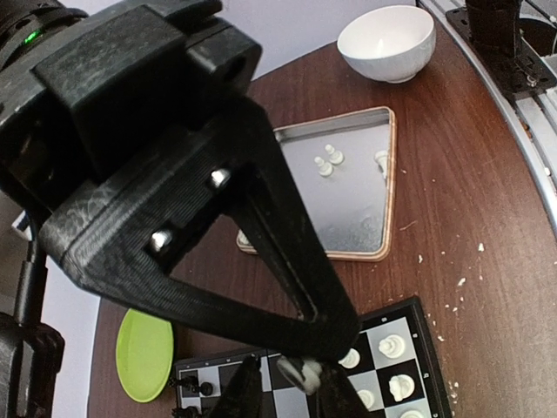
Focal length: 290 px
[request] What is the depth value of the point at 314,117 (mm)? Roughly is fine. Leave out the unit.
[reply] 371
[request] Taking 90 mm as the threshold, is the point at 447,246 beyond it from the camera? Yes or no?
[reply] Yes
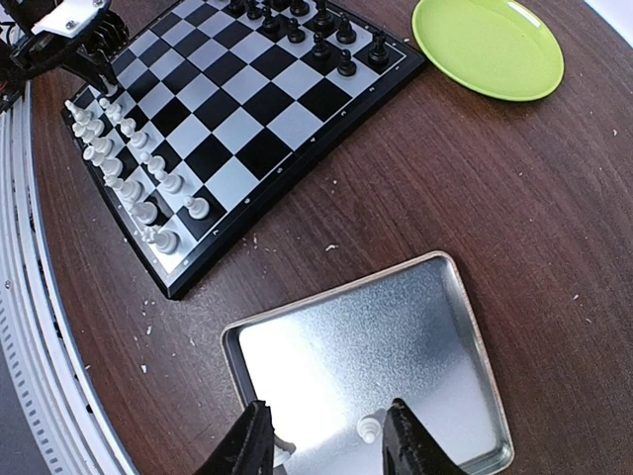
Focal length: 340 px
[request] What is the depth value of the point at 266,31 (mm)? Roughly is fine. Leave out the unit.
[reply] 269
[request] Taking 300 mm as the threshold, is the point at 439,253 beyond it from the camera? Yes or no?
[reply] No
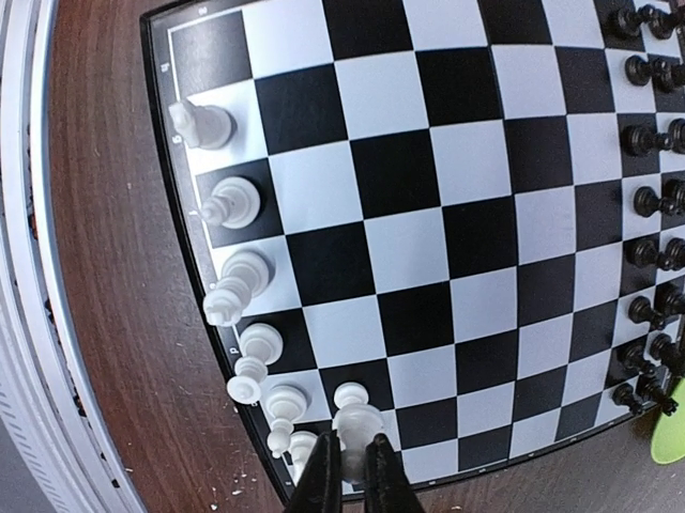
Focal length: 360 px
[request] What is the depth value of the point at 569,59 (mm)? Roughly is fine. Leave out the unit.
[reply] 124
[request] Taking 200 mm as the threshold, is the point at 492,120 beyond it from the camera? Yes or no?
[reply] No
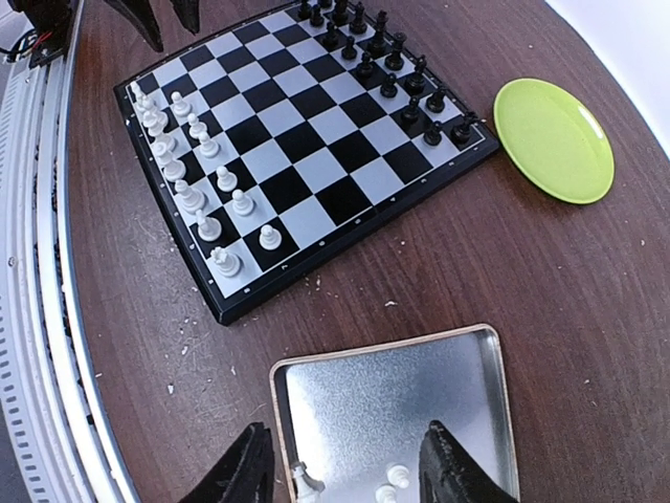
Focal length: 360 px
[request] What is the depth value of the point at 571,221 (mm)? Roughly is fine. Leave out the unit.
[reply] 292
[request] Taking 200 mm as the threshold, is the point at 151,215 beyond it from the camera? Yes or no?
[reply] Yes
